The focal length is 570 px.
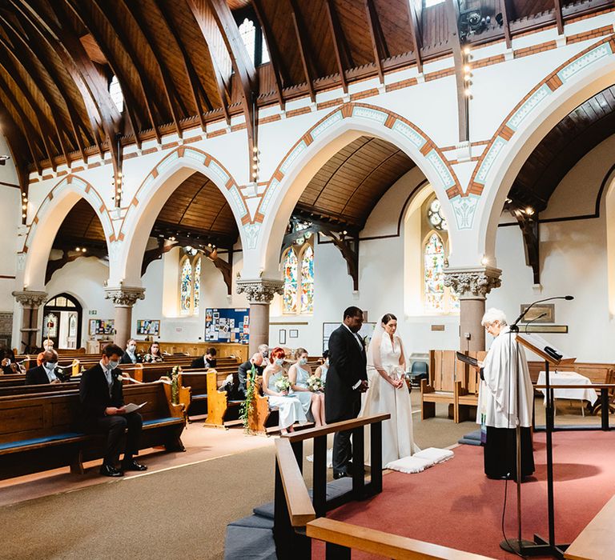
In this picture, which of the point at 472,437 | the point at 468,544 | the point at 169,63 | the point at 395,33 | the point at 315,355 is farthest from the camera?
the point at 315,355

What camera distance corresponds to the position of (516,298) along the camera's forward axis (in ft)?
45.9

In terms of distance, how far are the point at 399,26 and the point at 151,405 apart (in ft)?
24.7

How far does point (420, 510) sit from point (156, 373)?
6.76 metres

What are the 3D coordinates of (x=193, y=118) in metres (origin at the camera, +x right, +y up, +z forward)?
(-2.55, 3.60, 12.83)

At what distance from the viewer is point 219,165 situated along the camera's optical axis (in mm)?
12344

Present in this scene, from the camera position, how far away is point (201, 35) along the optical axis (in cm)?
1202

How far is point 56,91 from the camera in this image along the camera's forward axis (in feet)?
49.9

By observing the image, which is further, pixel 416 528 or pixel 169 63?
pixel 169 63

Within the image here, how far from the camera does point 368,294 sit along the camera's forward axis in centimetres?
1642

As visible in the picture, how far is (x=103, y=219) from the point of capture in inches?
573

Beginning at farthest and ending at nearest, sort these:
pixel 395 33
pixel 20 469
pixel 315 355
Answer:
pixel 315 355 → pixel 395 33 → pixel 20 469

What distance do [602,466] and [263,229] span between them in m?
7.72

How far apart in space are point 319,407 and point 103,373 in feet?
9.69

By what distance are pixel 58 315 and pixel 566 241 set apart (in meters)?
16.3

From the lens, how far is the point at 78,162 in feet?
50.7

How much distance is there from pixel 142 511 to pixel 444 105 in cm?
776

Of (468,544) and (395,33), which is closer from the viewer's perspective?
(468,544)

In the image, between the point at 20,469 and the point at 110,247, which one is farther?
the point at 110,247

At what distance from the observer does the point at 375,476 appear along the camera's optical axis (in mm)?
4516

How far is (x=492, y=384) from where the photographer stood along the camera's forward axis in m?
4.67

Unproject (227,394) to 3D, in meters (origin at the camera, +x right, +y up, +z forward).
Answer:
(-1.26, -1.81, 9.10)

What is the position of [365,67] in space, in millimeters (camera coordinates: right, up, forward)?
(1048, 3837, 10367)
